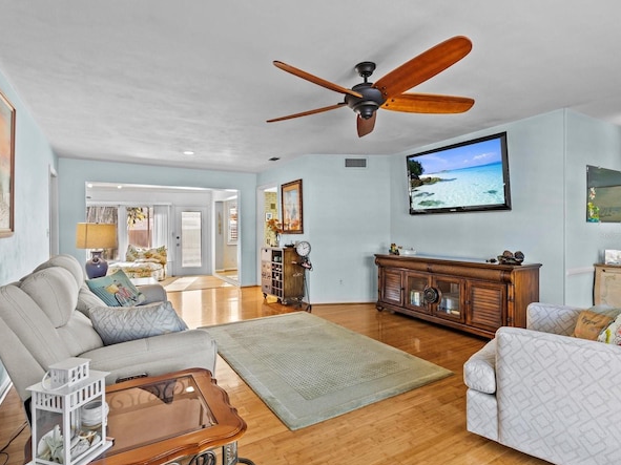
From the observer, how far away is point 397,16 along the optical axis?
6.58ft

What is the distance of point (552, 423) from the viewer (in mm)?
1778

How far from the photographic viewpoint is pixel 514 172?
413 cm

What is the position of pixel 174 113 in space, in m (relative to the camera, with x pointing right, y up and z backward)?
(-1.43, 1.25, -3.63)

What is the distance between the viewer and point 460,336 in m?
4.13

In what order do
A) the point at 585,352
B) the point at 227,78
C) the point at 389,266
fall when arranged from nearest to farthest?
1. the point at 585,352
2. the point at 227,78
3. the point at 389,266

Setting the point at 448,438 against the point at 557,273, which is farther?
the point at 557,273

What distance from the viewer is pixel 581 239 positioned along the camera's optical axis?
3893mm

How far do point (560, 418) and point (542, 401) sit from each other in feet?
0.31

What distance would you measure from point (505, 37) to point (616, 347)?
190cm

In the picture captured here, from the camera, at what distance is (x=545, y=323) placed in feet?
7.97

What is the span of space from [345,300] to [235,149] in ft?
9.95

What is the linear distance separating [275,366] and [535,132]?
3.73 metres

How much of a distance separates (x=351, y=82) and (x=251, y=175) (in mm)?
4972

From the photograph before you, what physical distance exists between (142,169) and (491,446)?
6546mm

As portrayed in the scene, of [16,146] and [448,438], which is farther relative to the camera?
[16,146]

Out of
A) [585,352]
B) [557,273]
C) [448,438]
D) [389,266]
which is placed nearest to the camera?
[585,352]

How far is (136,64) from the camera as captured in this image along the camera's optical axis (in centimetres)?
255

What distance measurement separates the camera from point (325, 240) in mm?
5838

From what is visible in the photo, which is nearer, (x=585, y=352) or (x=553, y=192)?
(x=585, y=352)

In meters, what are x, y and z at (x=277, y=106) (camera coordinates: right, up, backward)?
(-0.33, 1.25, -3.43)

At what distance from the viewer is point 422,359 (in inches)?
131

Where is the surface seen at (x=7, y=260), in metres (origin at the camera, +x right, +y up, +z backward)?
(-2.37, -0.22, -2.65)
